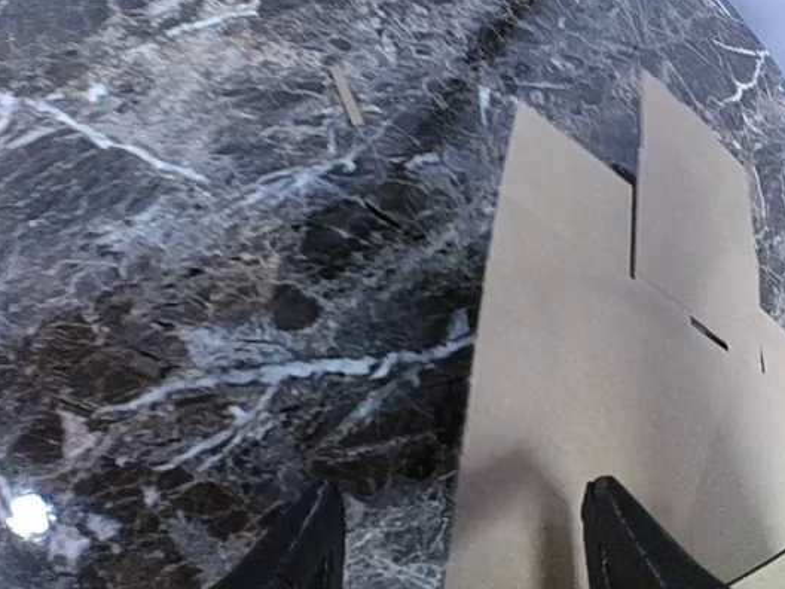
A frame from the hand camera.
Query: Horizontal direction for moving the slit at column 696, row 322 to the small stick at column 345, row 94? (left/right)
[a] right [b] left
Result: b
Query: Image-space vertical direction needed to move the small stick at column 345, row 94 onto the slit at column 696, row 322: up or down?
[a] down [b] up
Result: a
